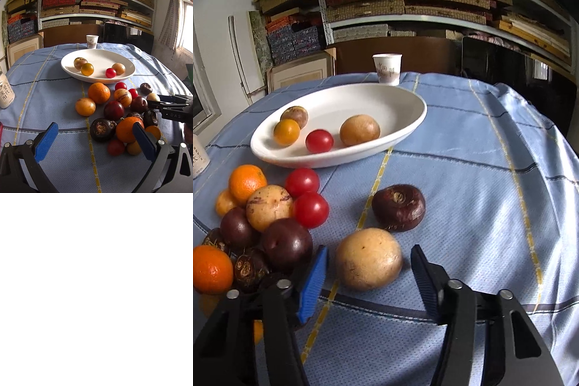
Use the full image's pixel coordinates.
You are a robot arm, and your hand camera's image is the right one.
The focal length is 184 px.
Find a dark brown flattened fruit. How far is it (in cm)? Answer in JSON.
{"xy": [398, 207], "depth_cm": 13.4}
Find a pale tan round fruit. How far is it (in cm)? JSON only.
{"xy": [368, 259], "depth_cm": 10.3}
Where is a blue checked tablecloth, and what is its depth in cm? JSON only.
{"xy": [488, 184], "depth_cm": 16.3}
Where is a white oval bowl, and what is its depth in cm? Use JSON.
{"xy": [399, 98], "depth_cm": 26.7}
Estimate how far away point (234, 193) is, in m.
0.146
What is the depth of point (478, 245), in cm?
12.5
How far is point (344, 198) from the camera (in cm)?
17.0
